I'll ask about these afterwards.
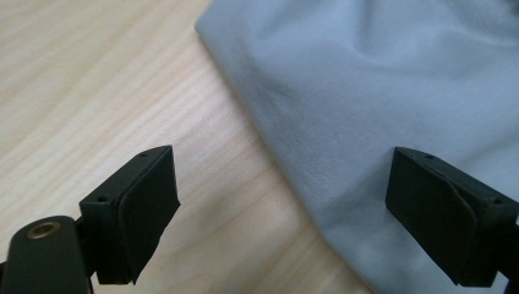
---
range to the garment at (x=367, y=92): 0.104 meters
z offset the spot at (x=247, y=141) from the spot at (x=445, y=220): 0.059 meters
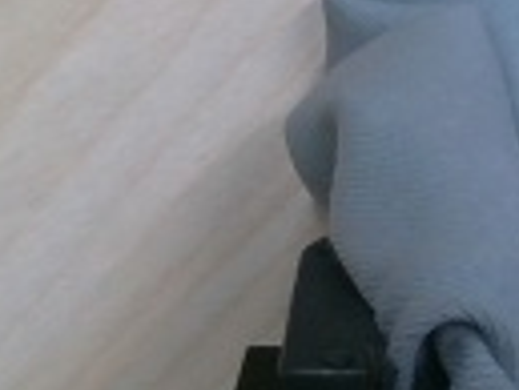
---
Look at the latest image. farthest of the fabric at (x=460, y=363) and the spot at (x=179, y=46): the spot at (x=179, y=46)
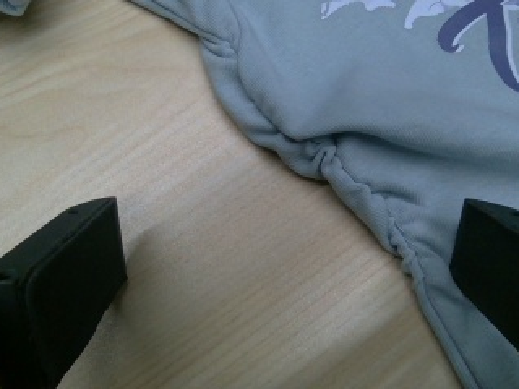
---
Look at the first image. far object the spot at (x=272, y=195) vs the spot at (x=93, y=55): the spot at (x=93, y=55)
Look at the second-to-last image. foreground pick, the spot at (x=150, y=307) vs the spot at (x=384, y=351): the spot at (x=384, y=351)
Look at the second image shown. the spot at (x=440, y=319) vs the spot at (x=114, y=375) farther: the spot at (x=114, y=375)
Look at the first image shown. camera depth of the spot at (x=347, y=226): 0.098 meters
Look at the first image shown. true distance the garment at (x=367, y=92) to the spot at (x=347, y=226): 0.052 meters
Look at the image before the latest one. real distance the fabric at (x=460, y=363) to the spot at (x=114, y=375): 0.061 meters
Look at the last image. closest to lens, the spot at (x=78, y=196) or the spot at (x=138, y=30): the spot at (x=78, y=196)
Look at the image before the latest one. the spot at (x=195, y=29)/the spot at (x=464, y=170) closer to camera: the spot at (x=464, y=170)
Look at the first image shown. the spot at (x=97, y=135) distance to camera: 0.131 meters
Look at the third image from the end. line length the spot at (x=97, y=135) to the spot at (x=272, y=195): 0.091 meters
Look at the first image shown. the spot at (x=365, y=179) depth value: 0.097 meters
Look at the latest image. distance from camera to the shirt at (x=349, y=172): 0.094 meters
